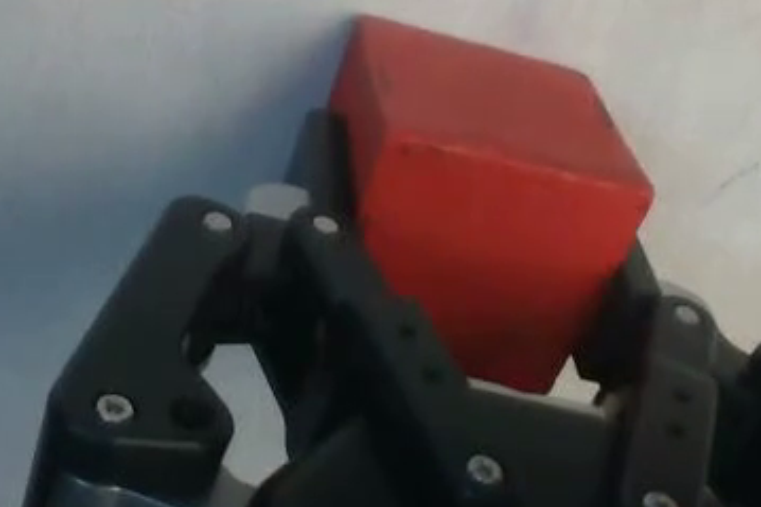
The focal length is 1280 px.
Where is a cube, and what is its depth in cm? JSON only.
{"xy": [488, 215], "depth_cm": 21.9}
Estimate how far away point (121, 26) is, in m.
0.254
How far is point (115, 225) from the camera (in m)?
0.282
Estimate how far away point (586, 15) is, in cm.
26.2
